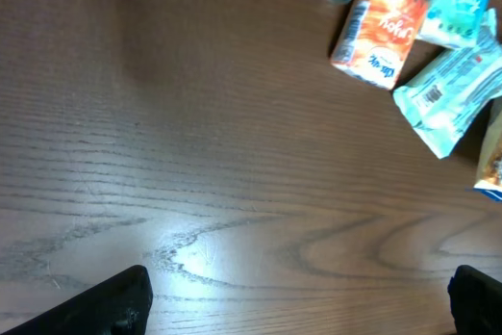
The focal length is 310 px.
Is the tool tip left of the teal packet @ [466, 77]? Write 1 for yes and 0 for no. 1
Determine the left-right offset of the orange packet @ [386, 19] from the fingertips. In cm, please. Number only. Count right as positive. 6.5
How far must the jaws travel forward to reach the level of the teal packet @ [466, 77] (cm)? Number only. 21.4
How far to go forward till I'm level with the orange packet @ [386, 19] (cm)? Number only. 18.3
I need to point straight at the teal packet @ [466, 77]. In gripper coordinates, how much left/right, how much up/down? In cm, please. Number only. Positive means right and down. 15.0, -2.7
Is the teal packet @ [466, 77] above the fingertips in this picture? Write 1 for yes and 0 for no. 1
